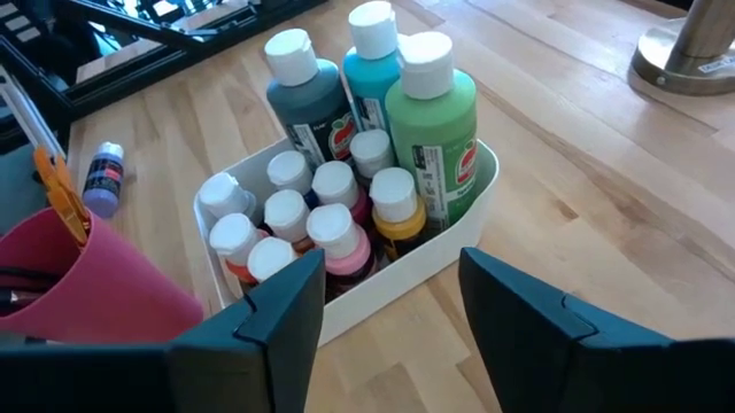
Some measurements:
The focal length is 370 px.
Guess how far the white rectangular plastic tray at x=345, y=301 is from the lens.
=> From the viewpoint of this photo, the white rectangular plastic tray at x=345, y=301 is 24.2cm away.
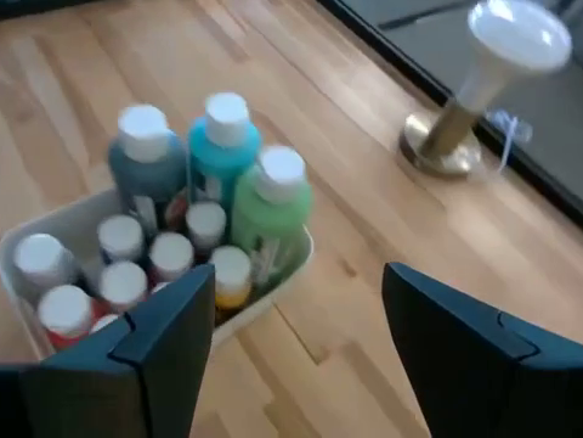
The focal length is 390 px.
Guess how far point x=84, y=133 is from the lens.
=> From the viewpoint of this photo, point x=84, y=133 is 41.9cm away.
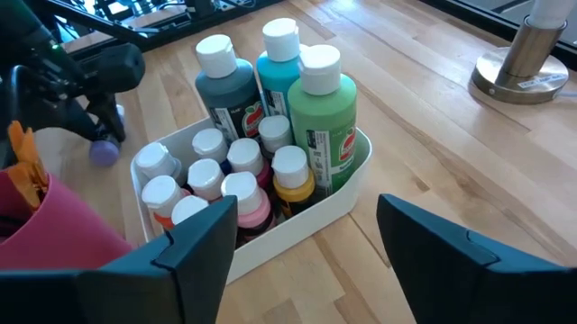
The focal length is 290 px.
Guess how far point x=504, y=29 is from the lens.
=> From the viewpoint of this photo, point x=504, y=29 is 43.6cm away.
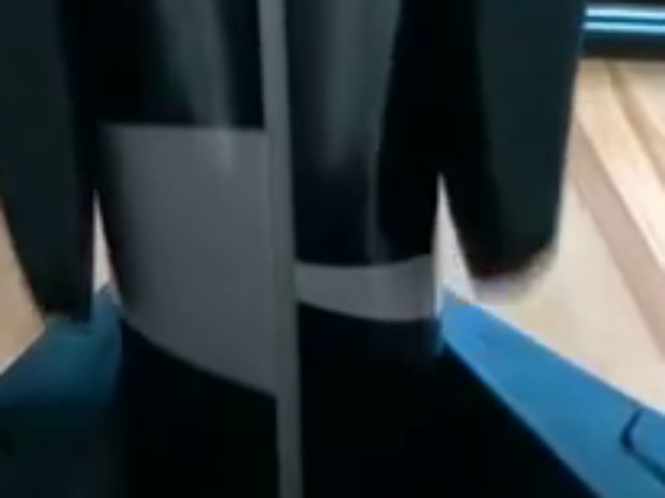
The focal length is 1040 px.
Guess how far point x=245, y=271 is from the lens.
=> From the viewpoint of this photo, point x=245, y=271 is 8.0cm away.
